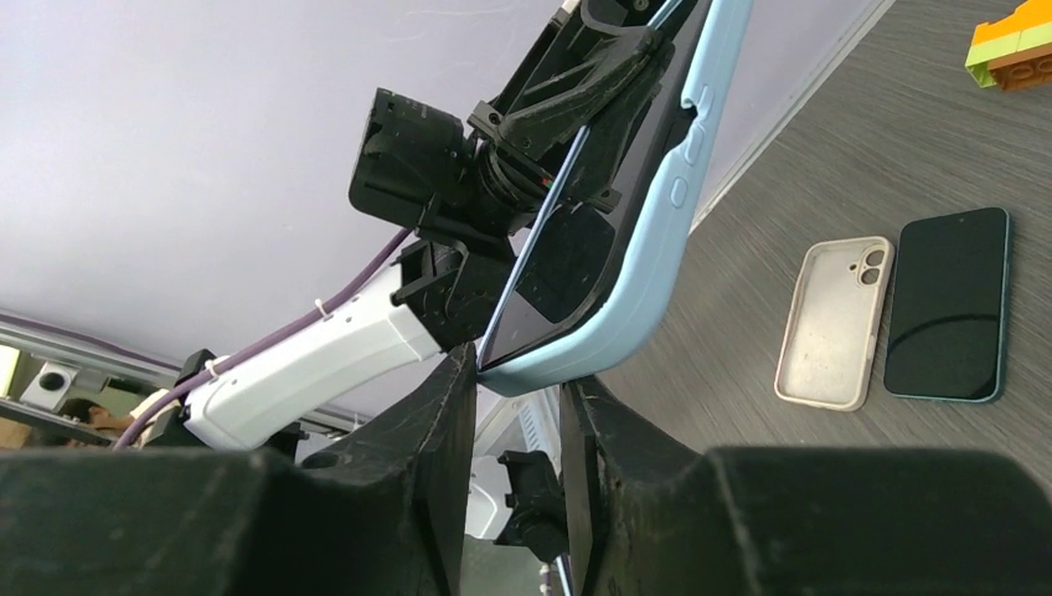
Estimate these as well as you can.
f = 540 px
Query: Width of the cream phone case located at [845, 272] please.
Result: 3.0 in
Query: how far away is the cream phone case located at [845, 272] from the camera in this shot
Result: 18.4 in
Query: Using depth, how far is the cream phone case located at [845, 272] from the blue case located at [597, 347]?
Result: 17.8 in
